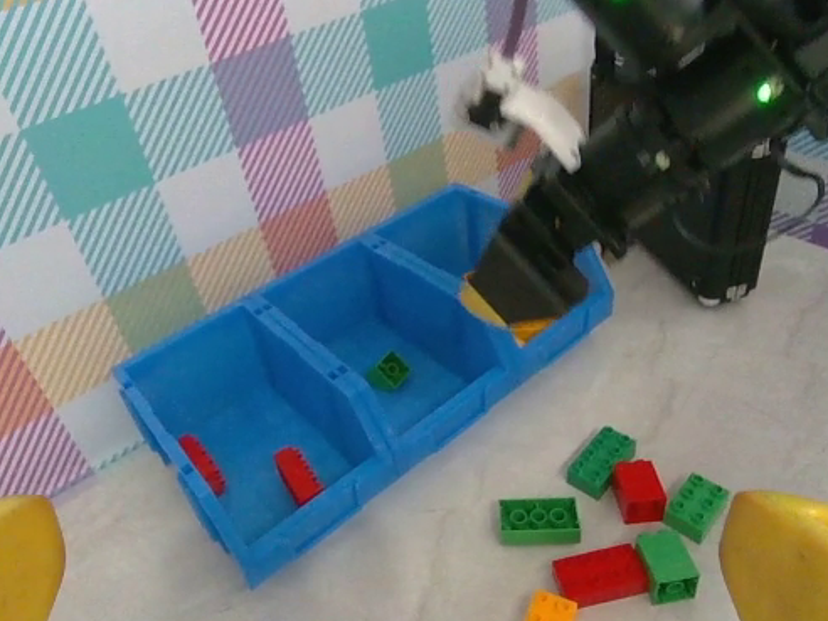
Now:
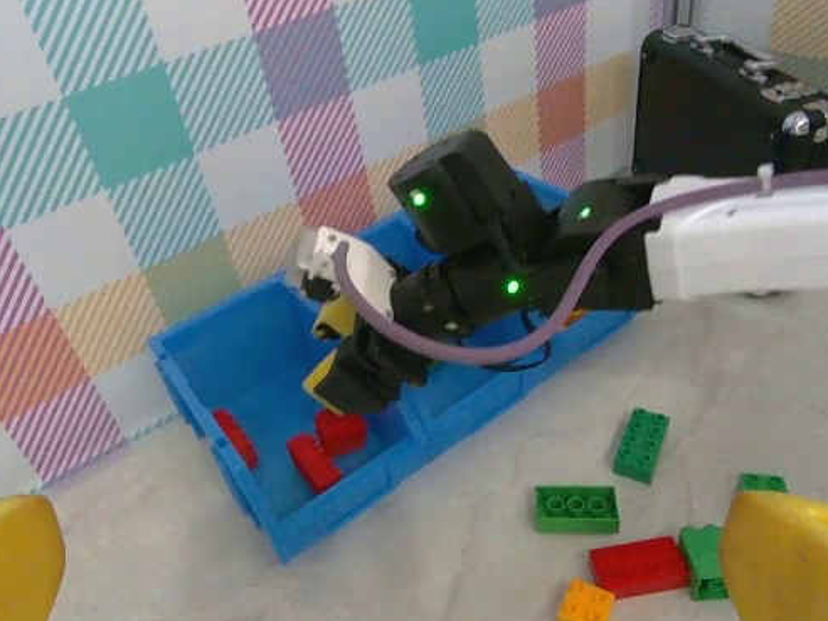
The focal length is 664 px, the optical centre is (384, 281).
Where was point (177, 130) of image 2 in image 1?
[137, 159]
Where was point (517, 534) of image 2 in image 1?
[482, 548]
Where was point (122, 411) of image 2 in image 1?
[86, 441]
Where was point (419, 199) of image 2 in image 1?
moved
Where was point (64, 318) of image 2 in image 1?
[26, 350]
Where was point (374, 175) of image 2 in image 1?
[335, 198]
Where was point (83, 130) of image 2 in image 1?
[41, 162]
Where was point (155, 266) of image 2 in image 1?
[118, 295]
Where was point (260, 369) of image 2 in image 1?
[225, 394]
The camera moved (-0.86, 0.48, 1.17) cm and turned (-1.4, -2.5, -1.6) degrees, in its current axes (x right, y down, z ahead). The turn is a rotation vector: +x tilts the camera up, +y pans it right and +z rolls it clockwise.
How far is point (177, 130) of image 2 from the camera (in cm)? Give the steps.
Same point in image 1: (137, 159)
Lens distortion: small
Without the rotation = (137, 159) rotated by (1.4, 2.5, 1.6) degrees = (172, 138)
Parallax in y = 138 - 130 = 8 px, too small to triangulate
Depth ~ 60.3 cm
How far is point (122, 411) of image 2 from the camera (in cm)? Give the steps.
Same point in image 1: (86, 441)
Lens distortion: small
Without the rotation = (86, 441) rotated by (1.4, 2.5, 1.6) degrees = (118, 413)
Parallax in x = 118 - 122 = -4 px, too small to triangulate
Depth ~ 69.1 cm
